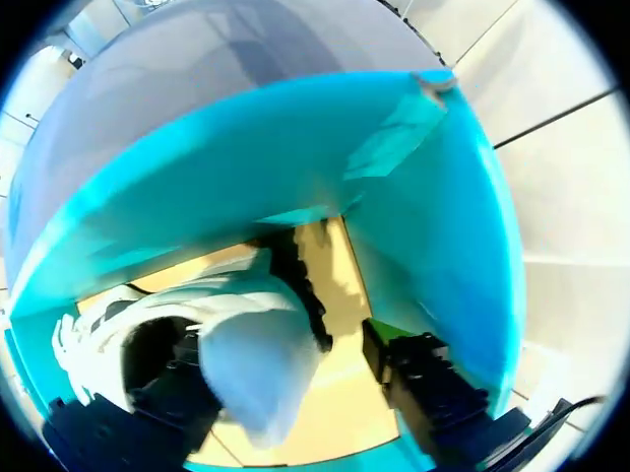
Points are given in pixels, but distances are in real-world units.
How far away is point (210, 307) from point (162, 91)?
26.1 centimetres

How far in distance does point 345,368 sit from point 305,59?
0.317m

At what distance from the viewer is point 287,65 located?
0.177 m

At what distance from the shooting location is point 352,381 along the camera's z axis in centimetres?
16.2

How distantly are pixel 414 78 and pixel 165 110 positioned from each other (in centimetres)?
25.1

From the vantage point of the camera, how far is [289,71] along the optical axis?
0.177 meters

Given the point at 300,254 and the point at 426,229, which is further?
the point at 300,254

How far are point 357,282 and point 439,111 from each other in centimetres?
14.4

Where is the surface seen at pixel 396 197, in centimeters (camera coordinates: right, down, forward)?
(3.1, -1.5, 7.8)

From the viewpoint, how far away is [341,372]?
0.530 ft

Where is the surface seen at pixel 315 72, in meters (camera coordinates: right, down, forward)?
(0.001, -0.173, 0.179)

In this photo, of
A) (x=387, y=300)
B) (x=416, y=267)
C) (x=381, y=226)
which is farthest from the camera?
(x=387, y=300)

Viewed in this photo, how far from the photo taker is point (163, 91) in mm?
163

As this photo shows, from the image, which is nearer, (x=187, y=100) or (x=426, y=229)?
(x=426, y=229)

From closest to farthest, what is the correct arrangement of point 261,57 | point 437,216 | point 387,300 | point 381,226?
point 437,216, point 381,226, point 387,300, point 261,57

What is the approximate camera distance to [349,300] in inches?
6.49

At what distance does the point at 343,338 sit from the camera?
163mm

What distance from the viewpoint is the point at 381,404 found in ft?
0.531

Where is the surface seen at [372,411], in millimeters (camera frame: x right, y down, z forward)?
(60, 181, 161)

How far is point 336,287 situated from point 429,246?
0.108m

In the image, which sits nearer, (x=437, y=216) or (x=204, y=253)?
(x=437, y=216)

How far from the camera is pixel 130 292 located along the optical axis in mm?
147

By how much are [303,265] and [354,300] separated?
0.050m
